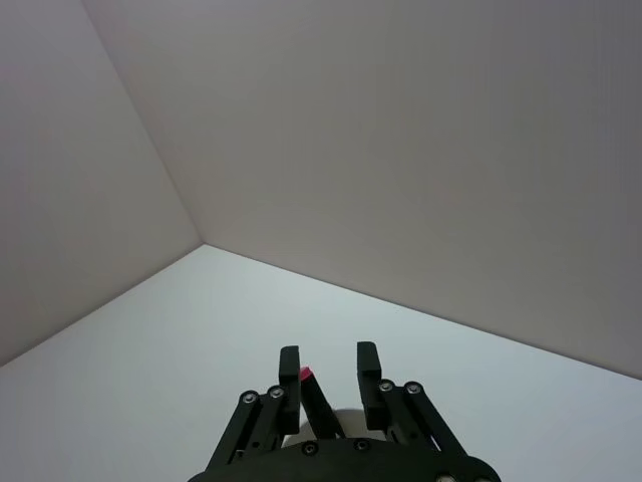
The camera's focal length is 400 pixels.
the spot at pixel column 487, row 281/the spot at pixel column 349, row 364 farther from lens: The spot at pixel column 349, row 364.
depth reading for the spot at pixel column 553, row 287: 34.8 centimetres.
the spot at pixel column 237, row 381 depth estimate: 49.7 centimetres.
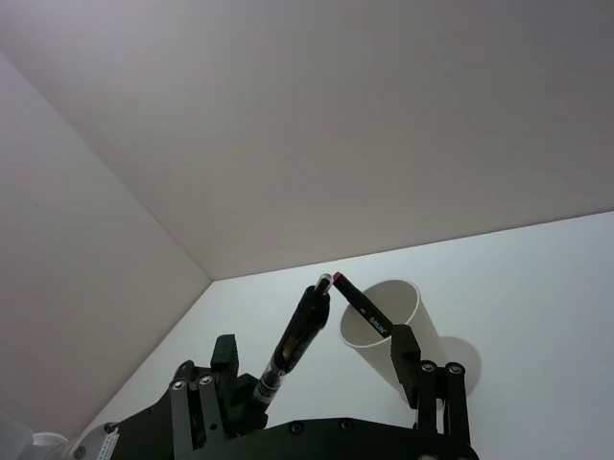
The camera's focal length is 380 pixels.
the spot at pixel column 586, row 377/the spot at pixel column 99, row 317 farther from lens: The spot at pixel column 99, row 317.
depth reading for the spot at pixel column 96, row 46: 66.0 centimetres.
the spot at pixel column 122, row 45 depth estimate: 63.0 centimetres.
